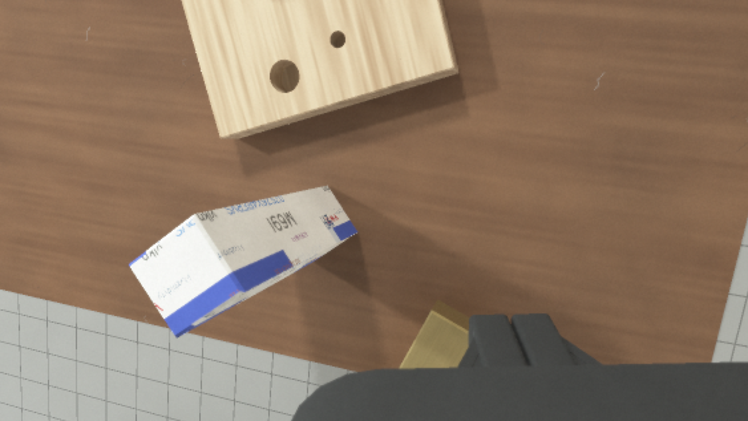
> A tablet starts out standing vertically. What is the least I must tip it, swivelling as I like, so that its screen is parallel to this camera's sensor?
71°
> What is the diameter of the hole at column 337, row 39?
0.6 cm
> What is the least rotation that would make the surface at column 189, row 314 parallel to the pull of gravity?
90°
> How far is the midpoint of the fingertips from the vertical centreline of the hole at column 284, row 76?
11.8 cm
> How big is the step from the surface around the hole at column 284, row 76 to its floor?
1.0 cm
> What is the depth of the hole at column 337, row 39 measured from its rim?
0.7 cm
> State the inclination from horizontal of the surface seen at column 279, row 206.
90°
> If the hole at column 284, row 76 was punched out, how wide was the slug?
1.2 cm
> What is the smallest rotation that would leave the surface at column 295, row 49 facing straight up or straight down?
0°
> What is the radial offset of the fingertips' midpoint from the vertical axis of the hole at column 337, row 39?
11.4 cm
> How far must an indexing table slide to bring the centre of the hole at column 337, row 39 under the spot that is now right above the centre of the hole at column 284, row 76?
2.5 cm
